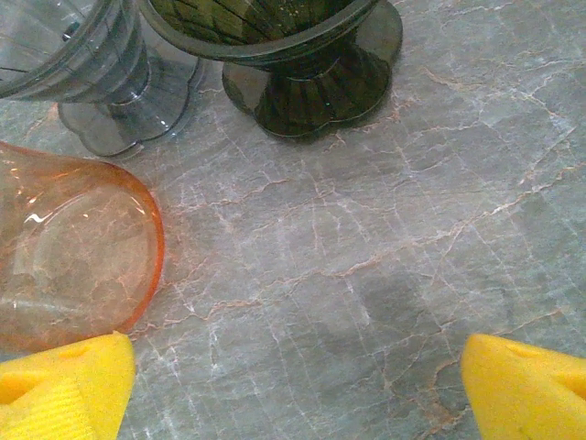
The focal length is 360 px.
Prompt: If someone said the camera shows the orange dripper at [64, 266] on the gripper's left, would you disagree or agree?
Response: agree

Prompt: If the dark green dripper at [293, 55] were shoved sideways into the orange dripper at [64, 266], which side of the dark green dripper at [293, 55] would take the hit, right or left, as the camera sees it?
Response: left

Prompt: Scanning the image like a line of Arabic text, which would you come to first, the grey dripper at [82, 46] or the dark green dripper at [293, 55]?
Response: the dark green dripper

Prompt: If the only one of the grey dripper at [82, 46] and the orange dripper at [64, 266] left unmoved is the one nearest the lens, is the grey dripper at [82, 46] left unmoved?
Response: yes

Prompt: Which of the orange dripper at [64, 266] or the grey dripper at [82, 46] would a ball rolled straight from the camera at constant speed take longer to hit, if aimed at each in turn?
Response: the orange dripper

